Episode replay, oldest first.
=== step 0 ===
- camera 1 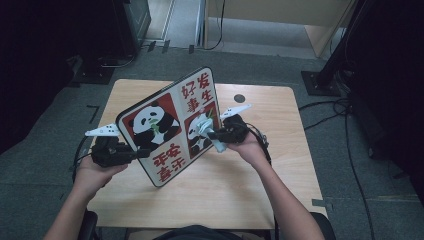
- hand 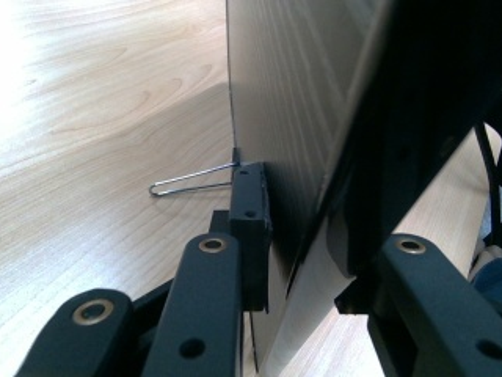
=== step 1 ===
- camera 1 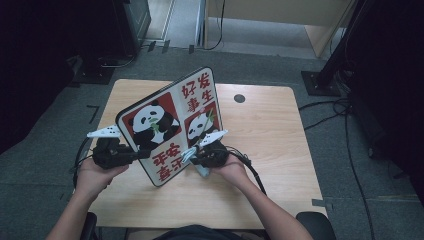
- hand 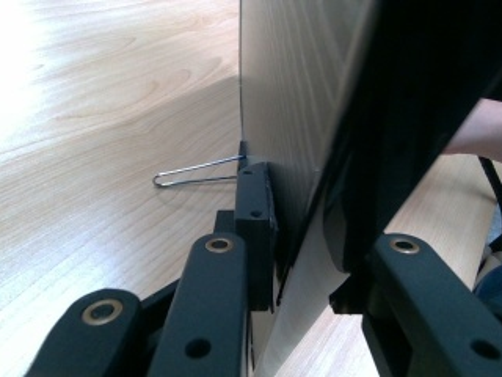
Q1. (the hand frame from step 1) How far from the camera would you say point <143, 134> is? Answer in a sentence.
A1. Point <143, 134> is at a depth of 28.8 cm.

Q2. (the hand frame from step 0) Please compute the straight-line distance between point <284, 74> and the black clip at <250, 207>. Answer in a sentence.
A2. The direct distance between point <284, 74> and the black clip at <250, 207> works out to 3.4 cm.

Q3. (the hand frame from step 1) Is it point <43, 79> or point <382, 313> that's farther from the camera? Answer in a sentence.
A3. Between point <43, 79> and point <382, 313>, the more distant from the lens is point <43, 79>.

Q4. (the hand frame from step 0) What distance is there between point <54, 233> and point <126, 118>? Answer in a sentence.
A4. The actual distance between point <54, 233> and point <126, 118> is close to 12.2 cm.

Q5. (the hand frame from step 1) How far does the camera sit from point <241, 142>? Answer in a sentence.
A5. The camera sees point <241, 142> at a depth of 30.9 cm.

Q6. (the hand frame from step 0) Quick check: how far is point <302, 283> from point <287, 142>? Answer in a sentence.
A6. Taking depth into account, point <302, 283> and point <287, 142> are 3.3 cm apart.

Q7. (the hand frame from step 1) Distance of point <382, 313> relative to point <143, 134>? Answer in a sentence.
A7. Measured point to point, point <143, 134> and point <382, 313> are 25.4 cm apart.

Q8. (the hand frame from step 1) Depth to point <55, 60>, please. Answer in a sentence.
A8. The z-distance from the camera to point <55, 60> is 30.0 cm.

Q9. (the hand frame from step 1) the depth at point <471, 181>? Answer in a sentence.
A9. Along the camera's viewing axis, point <471, 181> is 42.7 cm out.

